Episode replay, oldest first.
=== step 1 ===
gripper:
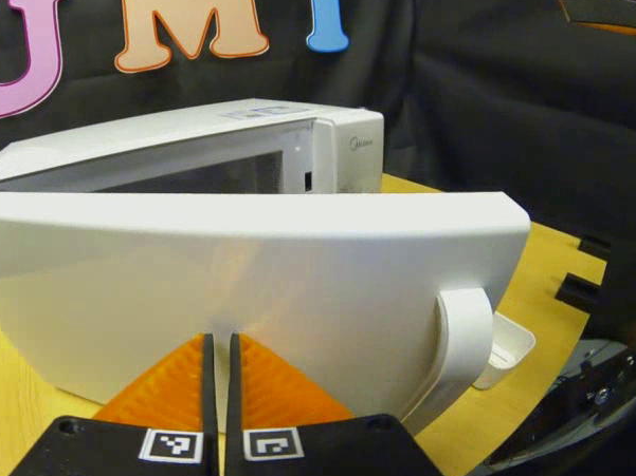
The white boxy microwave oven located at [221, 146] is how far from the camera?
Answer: It's roughly 0.257 meters from the lens.
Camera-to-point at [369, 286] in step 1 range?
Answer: Maybe 0.132 meters.
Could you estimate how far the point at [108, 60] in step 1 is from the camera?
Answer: I'd say 0.459 meters.
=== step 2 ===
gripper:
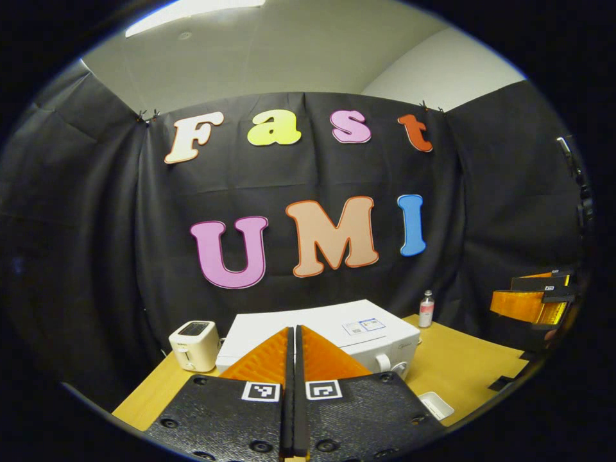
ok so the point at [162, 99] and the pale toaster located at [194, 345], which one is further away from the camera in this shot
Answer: The point at [162, 99] is the farther one.
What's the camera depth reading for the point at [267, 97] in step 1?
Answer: It's 0.705 meters away.
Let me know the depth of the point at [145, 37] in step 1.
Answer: It's about 0.475 meters away.
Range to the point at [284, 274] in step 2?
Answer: The point at [284, 274] in step 2 sits about 0.735 meters away.
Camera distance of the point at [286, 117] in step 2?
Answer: Depth: 0.792 meters.
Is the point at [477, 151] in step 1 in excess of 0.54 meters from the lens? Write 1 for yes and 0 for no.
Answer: 1
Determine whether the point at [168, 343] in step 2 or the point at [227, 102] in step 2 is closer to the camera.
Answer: Going with the point at [168, 343] in step 2.
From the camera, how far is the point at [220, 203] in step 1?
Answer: I'd say 0.126 meters.
